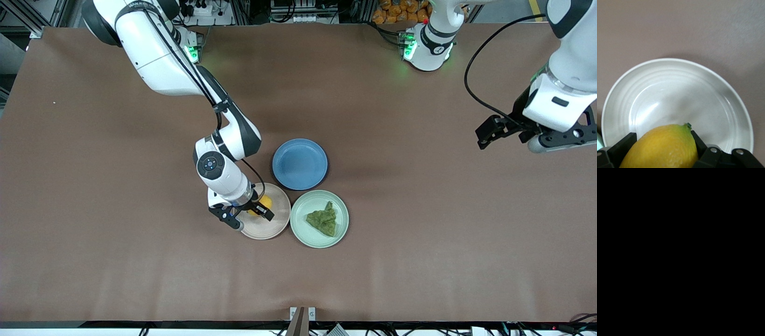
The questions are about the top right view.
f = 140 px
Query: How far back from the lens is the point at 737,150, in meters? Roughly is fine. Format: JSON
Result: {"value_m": 0.11}
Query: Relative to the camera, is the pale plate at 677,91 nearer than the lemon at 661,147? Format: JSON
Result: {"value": false}
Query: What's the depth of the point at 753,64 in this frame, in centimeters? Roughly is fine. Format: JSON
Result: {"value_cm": 17}
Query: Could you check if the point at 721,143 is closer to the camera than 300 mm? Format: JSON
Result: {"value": true}
